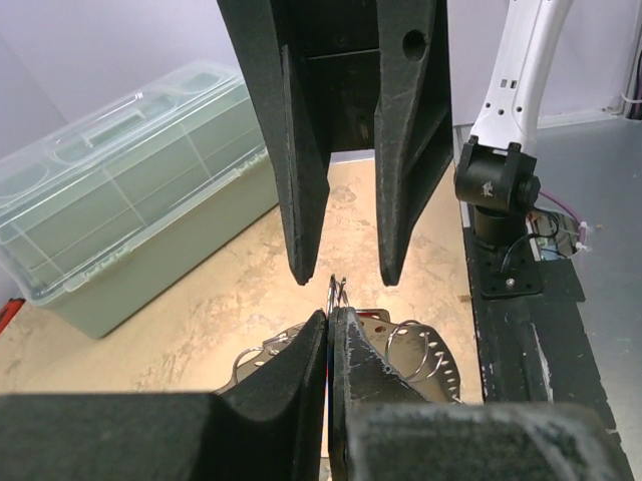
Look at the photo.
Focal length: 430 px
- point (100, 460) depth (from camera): 3.3 cm
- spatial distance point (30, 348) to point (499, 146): 69.2 cm
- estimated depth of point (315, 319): 14.0 cm
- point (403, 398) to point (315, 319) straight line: 6.4 cm
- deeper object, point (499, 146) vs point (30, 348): point (30, 348)
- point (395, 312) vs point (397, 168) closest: point (397, 168)
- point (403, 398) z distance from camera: 7.9 cm
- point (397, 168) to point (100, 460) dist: 12.3 cm
